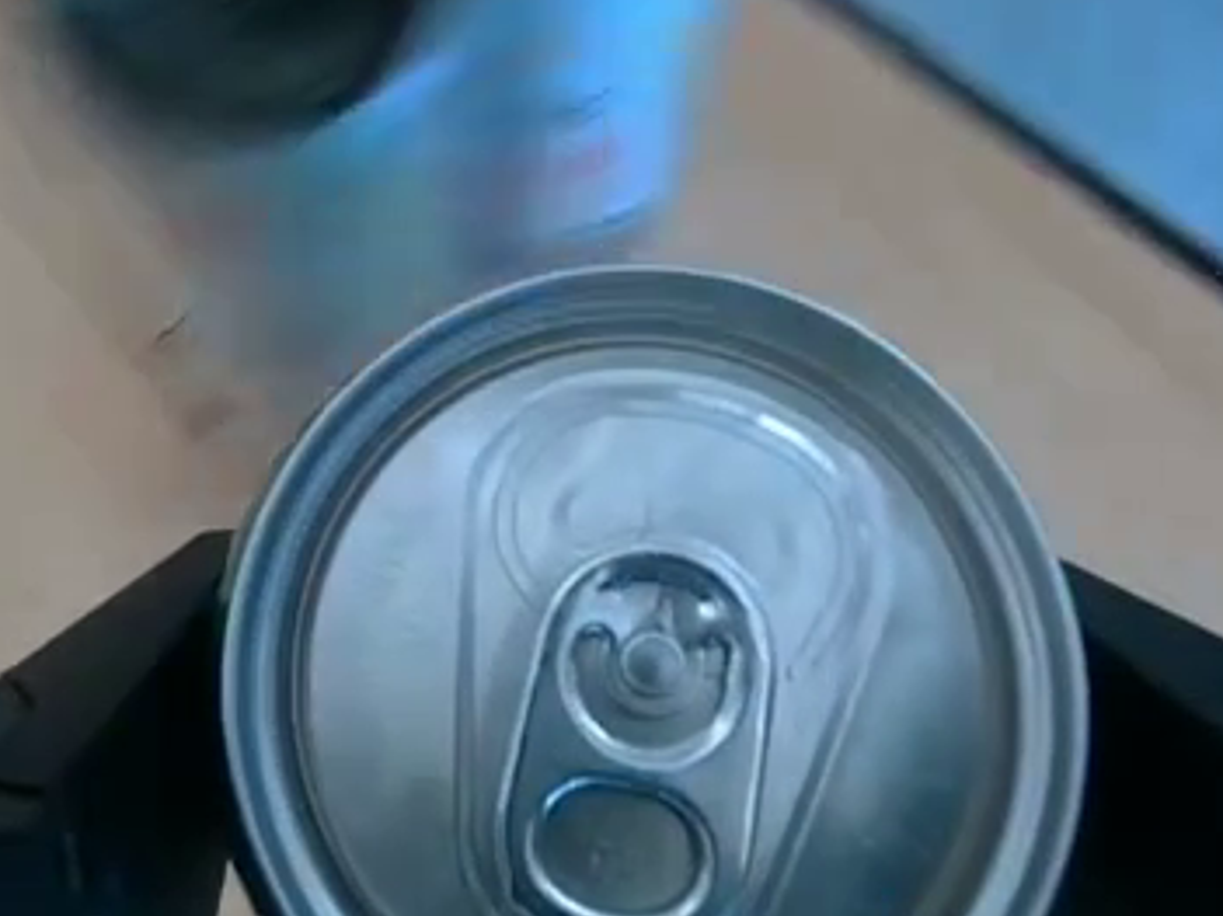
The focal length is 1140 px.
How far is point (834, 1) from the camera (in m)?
0.317
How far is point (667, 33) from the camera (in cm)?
18.1
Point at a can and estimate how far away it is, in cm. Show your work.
Pixel: (656, 684)
Edges: (224, 646), (1078, 646)
Span in the image = 1078 - 224 = 854 px
True span ≈ 5.5 cm
Depth = focal length * true span / span in the image = 1140 * 5.5 / 854 = 7.3 cm
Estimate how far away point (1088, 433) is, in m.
0.274
